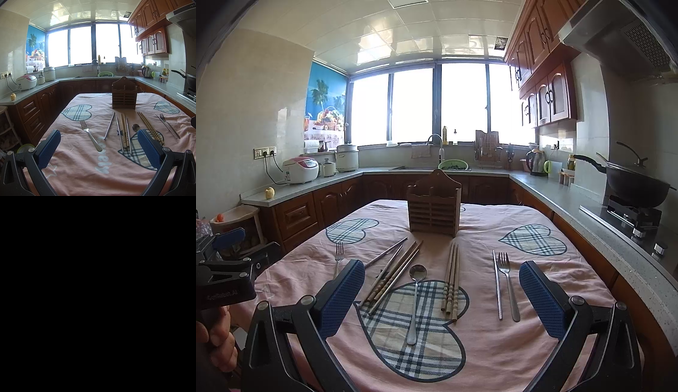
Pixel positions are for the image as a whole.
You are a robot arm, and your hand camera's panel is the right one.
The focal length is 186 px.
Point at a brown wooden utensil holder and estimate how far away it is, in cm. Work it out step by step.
Position in the image: (433, 207)
Edges: (431, 233), (436, 168)
Span in pixels = sqrt((436 - 431)**2 + (233 - 168)**2) = 65 px
Actual span ~ 18.4 cm
Depth = focal length * actual span / span in pixels = 186 * 18.4 / 65 = 52.7 cm
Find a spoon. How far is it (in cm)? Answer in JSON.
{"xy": [415, 298], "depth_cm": 27.6}
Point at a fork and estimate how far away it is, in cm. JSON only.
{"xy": [507, 283], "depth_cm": 30.4}
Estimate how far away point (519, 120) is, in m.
1.95
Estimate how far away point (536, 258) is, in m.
0.37
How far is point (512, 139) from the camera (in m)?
2.05
